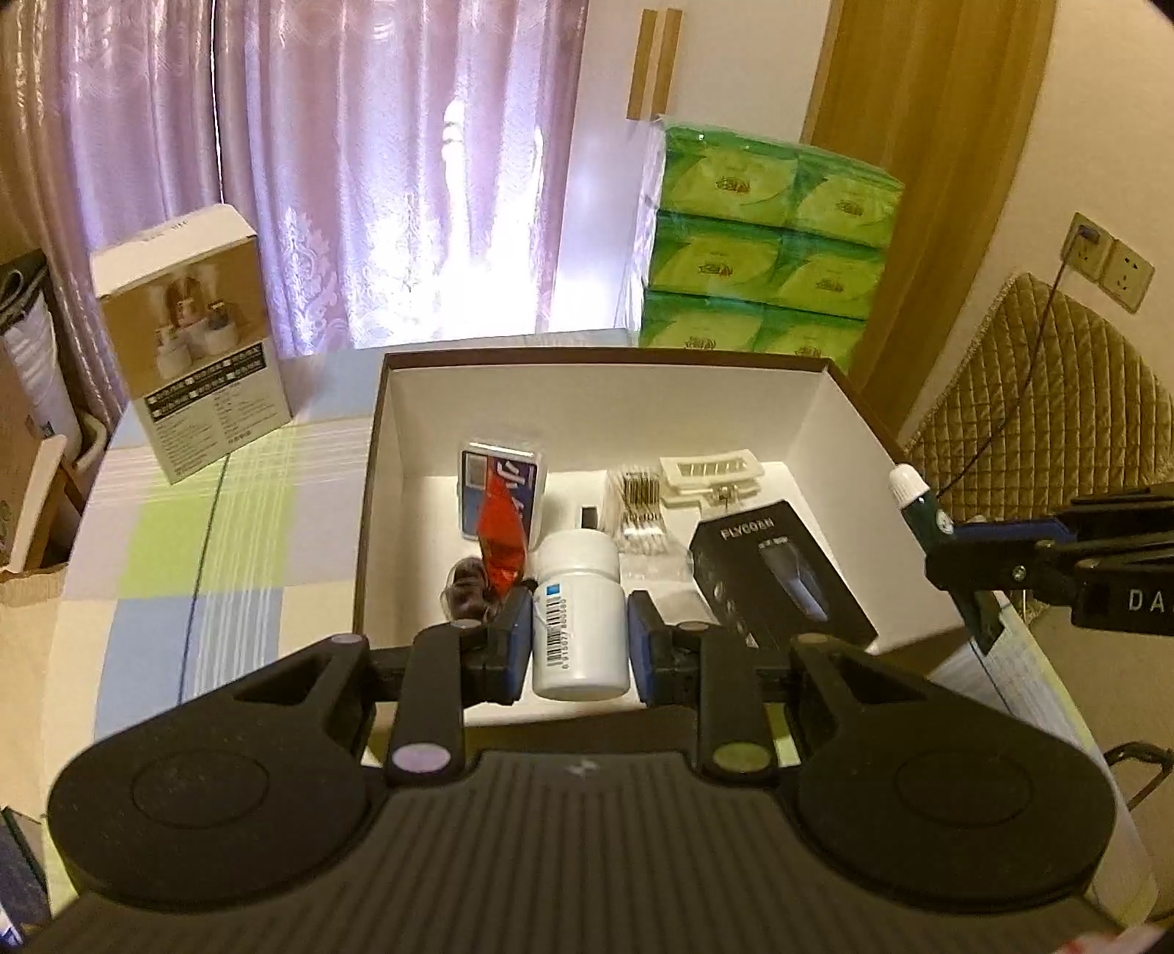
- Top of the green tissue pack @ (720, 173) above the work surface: 0.248 m
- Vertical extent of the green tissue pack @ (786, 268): 0.160 m
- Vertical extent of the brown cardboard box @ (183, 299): 0.188 m
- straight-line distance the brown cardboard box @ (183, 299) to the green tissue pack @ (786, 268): 0.542 m
